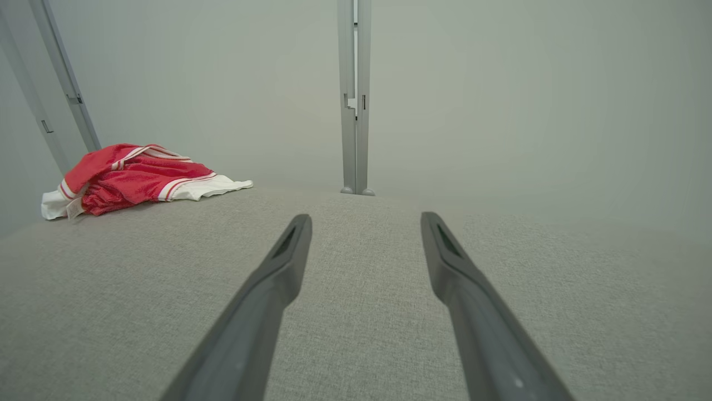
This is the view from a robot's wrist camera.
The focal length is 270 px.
In camera coordinates, the spot at pixel column 535, row 40 has a depth of 56 cm.
The real-world distance between the spot at pixel column 270, row 190 and the spot at pixel column 550, row 193 is approximately 67 cm.
The camera's distance to the garment at pixel column 134, row 178 comes out to 43 cm.
Between the spot at pixel column 449, row 384 and the spot at pixel column 635, row 340, the distance is 18 cm.
The estimated depth of the spot at pixel column 270, row 190 from the camera is 49 cm.
